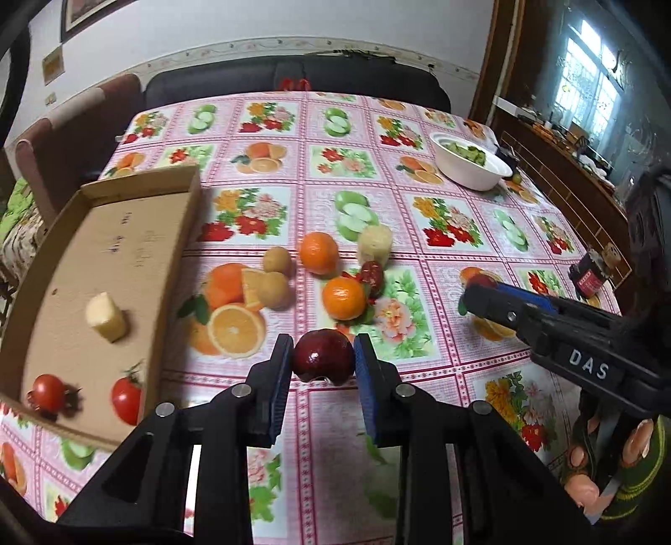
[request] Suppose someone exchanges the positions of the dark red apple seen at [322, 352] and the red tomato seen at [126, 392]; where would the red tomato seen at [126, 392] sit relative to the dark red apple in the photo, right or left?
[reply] Right.
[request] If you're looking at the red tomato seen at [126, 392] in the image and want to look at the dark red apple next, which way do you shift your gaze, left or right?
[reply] Right.
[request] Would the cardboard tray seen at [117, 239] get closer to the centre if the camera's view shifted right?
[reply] No.
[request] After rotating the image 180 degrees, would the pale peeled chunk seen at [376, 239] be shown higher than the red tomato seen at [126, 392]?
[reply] No.
